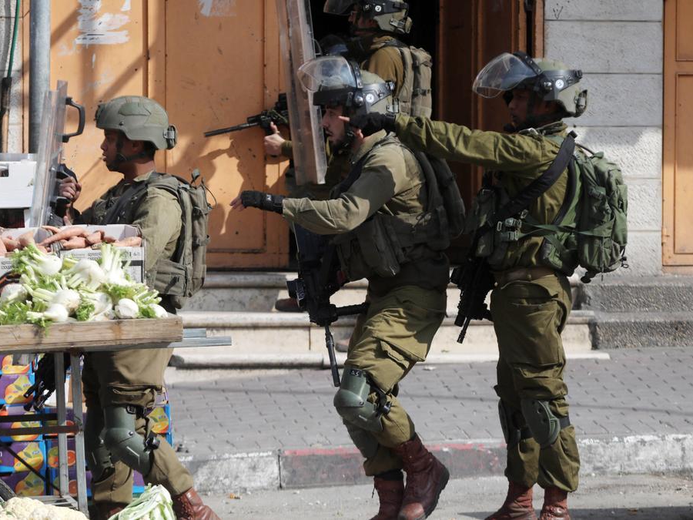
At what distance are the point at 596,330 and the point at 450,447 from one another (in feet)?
17.7

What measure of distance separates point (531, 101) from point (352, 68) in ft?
2.77

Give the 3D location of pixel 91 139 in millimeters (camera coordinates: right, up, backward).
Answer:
(-1930, 914, -18891)

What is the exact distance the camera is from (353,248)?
11484mm

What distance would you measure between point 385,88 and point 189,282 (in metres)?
1.31

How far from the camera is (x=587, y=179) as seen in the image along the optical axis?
37.1 feet

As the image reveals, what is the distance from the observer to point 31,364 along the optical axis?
41.2 feet

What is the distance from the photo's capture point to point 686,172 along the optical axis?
20.1 m

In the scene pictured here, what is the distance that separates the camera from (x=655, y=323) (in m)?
18.9

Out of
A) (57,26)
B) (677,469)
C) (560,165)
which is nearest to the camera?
(560,165)

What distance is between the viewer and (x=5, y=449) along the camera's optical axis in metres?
11.7

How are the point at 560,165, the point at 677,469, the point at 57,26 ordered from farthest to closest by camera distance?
the point at 57,26
the point at 677,469
the point at 560,165

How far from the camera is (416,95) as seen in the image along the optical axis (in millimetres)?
16422

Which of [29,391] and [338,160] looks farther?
[338,160]

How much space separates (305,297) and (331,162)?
11.8 ft

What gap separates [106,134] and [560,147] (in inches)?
85.0

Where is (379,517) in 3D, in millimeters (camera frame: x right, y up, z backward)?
(151, -1183, -11500)

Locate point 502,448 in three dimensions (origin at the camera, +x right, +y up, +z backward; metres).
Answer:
(0.86, -1.04, -13.77)

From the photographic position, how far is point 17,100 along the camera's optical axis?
18720 millimetres

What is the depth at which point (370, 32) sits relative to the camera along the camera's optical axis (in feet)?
54.0

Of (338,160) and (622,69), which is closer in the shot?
(338,160)

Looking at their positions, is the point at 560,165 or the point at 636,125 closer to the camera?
the point at 560,165

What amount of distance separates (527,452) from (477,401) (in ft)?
14.7
